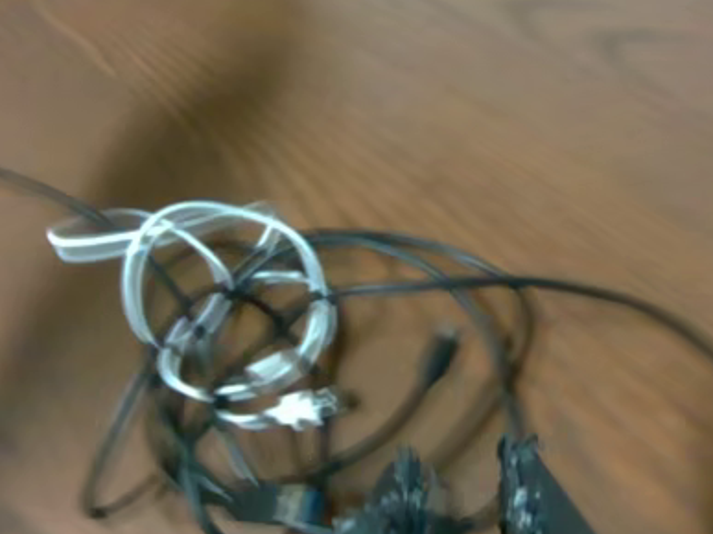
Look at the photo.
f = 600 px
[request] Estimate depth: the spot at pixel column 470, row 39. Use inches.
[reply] Estimated at 17.2 in.
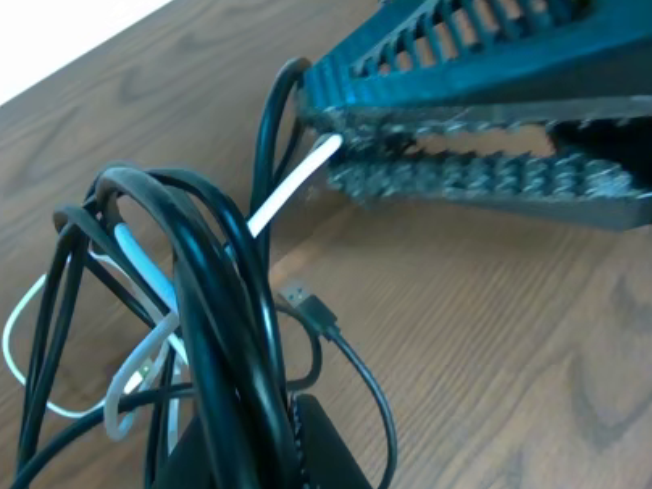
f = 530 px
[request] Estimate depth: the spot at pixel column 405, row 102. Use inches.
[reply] Estimated at 4.4 in.
